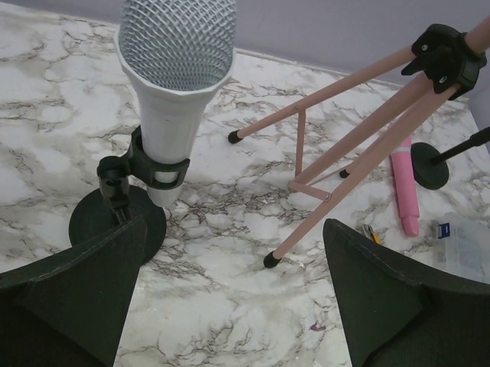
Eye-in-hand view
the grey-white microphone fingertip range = 8.2 cm
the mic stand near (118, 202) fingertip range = 14.7 cm
